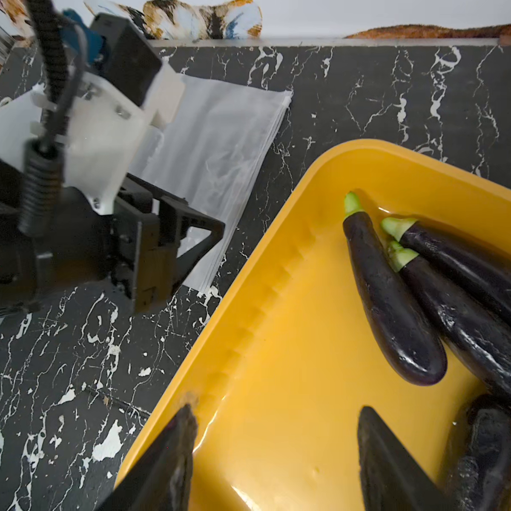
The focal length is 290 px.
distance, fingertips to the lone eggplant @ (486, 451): 19 centimetres
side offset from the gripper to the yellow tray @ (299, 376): Right by 2 centimetres
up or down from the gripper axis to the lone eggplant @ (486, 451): Down
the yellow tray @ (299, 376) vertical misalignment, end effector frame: Down by 12 centimetres
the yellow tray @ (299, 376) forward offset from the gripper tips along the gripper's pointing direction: 13 centimetres
